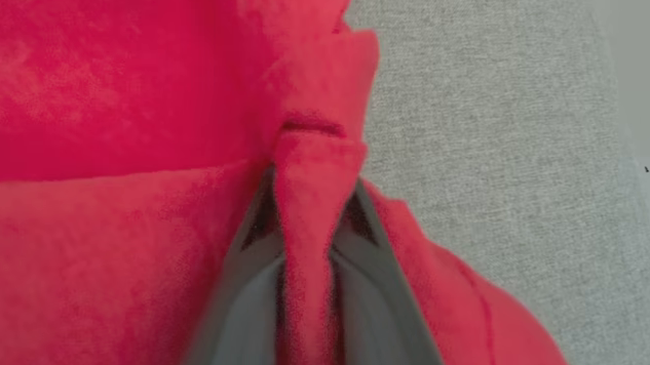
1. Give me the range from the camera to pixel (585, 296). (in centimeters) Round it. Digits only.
19
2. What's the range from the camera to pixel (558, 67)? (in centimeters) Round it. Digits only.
21
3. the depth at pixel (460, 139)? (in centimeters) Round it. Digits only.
18
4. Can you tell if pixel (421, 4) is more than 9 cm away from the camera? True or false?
True.
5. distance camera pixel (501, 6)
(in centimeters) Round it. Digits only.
20
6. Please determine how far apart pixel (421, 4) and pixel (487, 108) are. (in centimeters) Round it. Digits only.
5
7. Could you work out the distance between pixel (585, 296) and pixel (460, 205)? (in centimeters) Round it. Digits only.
6
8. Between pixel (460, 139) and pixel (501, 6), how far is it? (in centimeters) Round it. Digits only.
6
